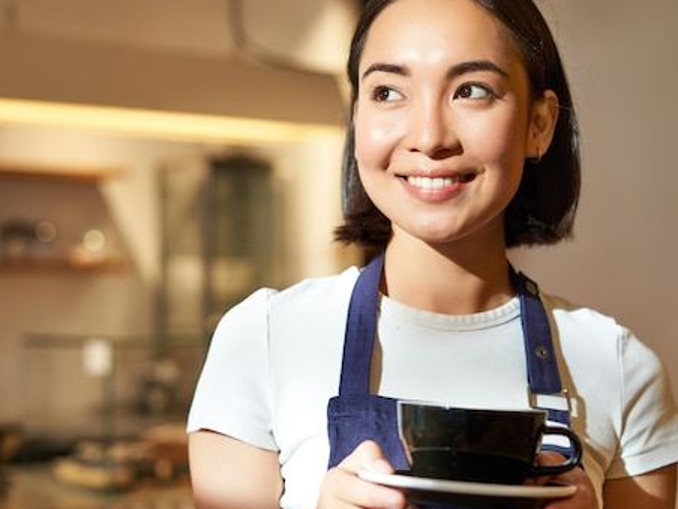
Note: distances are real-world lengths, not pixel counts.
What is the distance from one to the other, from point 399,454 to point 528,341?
180 millimetres

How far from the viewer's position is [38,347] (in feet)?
13.0

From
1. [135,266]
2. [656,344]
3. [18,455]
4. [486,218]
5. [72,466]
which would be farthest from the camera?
[135,266]

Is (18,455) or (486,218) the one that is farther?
(18,455)

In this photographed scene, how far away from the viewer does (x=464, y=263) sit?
3.89ft

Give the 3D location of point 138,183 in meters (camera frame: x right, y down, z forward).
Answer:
(-1.15, -0.40, 6.49)

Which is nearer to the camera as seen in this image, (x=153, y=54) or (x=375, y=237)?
(x=375, y=237)

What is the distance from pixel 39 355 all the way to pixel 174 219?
248 cm

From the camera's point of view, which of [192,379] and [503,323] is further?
[192,379]

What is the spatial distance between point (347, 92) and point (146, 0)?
2.61 meters

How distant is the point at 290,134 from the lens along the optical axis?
3307 millimetres

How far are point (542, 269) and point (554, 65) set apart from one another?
77.5 inches

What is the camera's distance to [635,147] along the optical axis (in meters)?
2.83

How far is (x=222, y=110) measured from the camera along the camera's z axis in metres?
3.00

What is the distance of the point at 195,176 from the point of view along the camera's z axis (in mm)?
6271

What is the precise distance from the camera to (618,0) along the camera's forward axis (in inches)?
113

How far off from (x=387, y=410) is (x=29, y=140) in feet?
17.3

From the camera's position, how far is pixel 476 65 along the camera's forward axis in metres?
1.10

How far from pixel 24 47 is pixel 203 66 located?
477mm

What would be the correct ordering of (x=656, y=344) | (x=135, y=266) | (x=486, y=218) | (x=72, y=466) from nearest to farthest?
(x=486, y=218) → (x=656, y=344) → (x=72, y=466) → (x=135, y=266)

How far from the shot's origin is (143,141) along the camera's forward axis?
256 inches

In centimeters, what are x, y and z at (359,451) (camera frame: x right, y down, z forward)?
(2, 17, 98)

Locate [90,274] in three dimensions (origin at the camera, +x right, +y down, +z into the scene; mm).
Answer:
(-1377, 108, 6268)
